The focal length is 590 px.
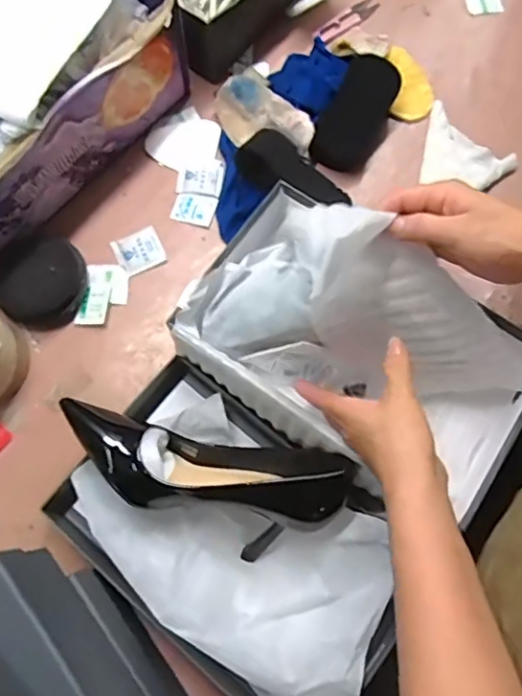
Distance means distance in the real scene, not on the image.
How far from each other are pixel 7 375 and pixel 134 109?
0.300m

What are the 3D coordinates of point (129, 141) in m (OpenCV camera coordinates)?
(-0.146, -0.230, 0.641)

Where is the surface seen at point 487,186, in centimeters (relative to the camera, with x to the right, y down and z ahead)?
(24.9, -17.9, 64.0)

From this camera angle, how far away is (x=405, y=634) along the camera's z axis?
36.3cm

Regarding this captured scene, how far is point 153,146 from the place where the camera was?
0.655 metres

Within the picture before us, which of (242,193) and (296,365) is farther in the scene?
(242,193)

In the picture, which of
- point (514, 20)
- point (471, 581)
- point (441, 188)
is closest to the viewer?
point (471, 581)

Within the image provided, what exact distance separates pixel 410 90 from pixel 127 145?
1.077 ft

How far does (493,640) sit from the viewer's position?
0.359m

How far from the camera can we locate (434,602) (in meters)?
0.364

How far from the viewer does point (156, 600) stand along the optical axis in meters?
0.510

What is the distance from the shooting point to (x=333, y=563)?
52.3 centimetres

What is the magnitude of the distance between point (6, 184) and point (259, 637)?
0.452 metres

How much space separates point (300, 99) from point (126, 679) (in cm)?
56.3

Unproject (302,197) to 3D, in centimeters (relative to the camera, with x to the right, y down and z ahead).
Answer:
(3.9, -14.5, 55.5)

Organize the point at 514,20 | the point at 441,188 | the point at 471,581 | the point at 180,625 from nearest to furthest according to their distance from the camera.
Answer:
the point at 471,581 < the point at 441,188 < the point at 180,625 < the point at 514,20

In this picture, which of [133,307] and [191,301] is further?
[133,307]

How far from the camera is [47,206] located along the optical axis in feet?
1.987

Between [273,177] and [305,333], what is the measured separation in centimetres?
17.8

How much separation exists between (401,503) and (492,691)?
0.373 ft

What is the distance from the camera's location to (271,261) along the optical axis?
0.579 m

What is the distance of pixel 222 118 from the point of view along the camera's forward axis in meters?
0.653

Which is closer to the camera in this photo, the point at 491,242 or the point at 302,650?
the point at 491,242
